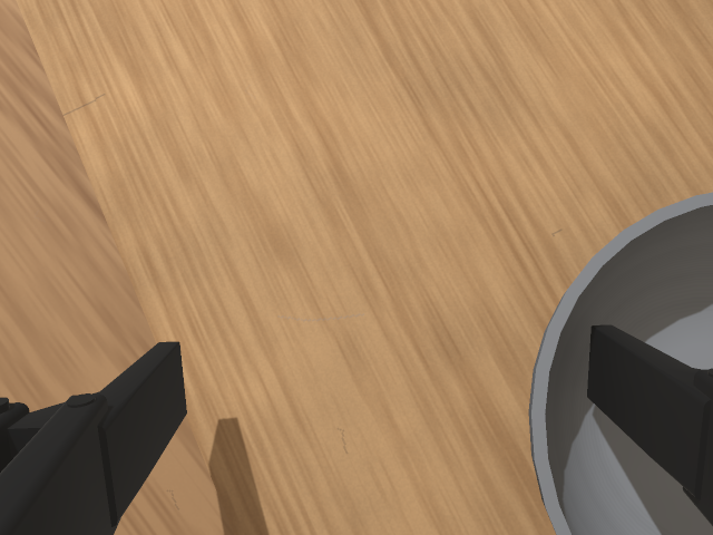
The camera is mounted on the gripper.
Q1. How much farther from the camera is the spot at [476, 50] than the spot at [274, 457]? Report lengths in m. Tell me briefly.
A1. 0.023 m behind.

Q2. How much farther from the camera is the spot at [374, 202] than the spot at [589, 527]? Report lengths in m. Tell me briefly.
A2. 0.035 m behind.

Q3. Give me the range from the camera to the spot at [114, 220]. Report lengths in m. Tell me briefly.
A3. It's 0.166 m away.

Q4. How far is the spot at [374, 202] away from the spot at [274, 457]? Report lengths in m. Tell me briefly.
A4. Just about 0.081 m.

Q5. Is the spot at [277, 350] more than 0.09 m from where the picture was taken?
A5. yes

Q6. Range to the spot at [104, 249]? Report lengths in m. Tell me briefly.
A6. Looks like 0.166 m.

Q7. How far would I have to move to get from the spot at [104, 249] to the spot at [589, 527] in a straight line? Report lengths in m. Tell me briefly.
A7. I'd say 0.157 m.

